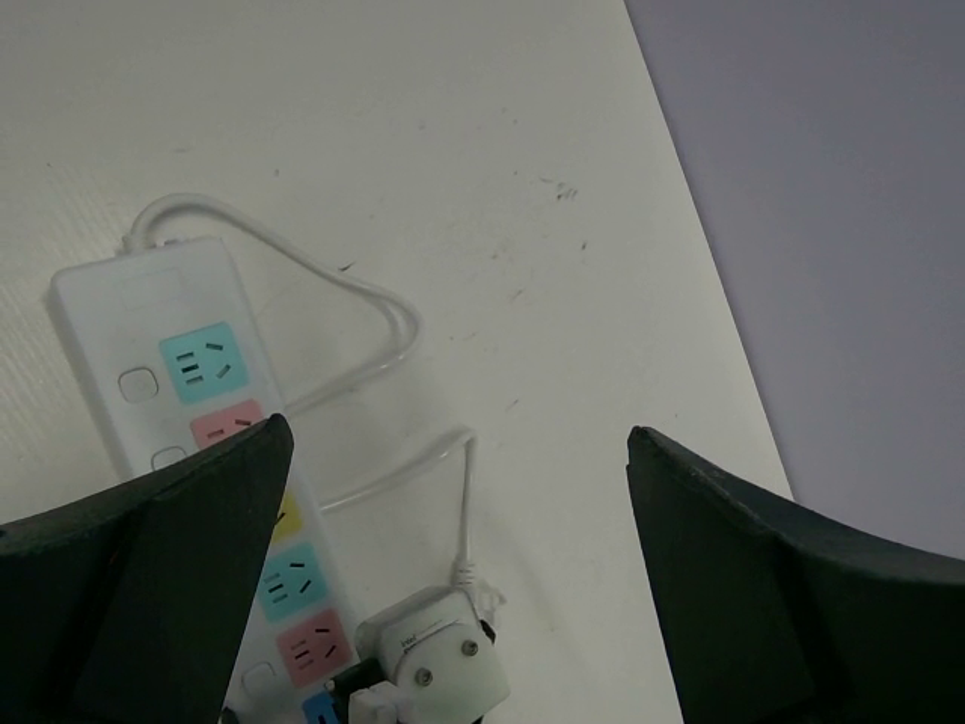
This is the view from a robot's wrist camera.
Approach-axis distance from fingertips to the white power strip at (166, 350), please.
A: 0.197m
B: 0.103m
B
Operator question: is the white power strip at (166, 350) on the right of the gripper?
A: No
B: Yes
A
